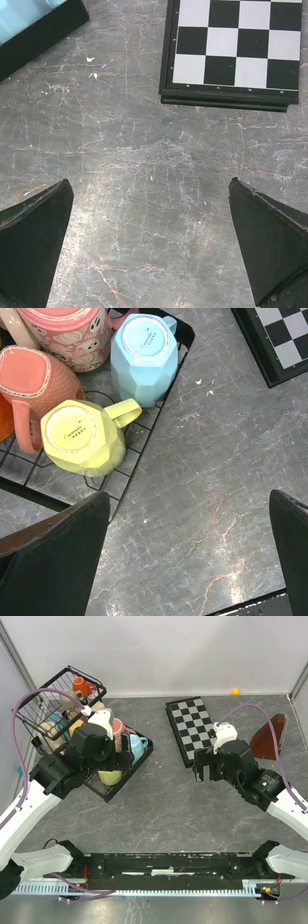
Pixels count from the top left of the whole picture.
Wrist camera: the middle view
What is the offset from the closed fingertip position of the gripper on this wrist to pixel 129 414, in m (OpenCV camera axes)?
(-0.047, -0.077, 0.194)

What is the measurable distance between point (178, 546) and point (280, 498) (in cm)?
31.1

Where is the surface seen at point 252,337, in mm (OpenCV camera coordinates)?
(156, -195, 418)

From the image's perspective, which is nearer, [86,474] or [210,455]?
[86,474]

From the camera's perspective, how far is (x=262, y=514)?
0.422m

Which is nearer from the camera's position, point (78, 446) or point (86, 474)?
point (78, 446)

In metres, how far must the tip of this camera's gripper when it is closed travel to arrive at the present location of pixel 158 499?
0.270

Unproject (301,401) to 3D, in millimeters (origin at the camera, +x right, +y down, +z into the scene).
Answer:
(248, -102, 437)

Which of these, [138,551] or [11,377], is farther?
[138,551]

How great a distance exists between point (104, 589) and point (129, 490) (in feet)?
0.474

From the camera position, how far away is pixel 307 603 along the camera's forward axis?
0.094 m

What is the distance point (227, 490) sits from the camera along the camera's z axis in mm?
422

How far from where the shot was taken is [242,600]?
413 millimetres

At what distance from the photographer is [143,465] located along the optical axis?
417mm

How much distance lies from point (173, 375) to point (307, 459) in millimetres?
275

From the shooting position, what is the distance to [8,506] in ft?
1.325

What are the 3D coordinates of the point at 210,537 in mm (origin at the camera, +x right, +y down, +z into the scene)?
(86, 115, 416)

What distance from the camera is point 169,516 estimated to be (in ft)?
1.361

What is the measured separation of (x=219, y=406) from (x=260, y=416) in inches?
2.73

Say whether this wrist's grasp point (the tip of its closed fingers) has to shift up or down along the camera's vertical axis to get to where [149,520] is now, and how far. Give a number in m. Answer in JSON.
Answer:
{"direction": "down", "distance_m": 0.067}

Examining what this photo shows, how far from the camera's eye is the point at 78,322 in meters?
0.282

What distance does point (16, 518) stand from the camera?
0.404 m

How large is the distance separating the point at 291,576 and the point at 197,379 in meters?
0.365

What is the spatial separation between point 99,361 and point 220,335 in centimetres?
19.7

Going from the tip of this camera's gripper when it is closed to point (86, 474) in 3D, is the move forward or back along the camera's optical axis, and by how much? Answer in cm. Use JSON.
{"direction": "forward", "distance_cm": 18.3}

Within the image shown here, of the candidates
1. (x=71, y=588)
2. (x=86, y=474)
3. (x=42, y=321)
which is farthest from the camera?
(x=86, y=474)

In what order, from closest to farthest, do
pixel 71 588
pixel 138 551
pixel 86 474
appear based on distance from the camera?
pixel 71 588
pixel 86 474
pixel 138 551
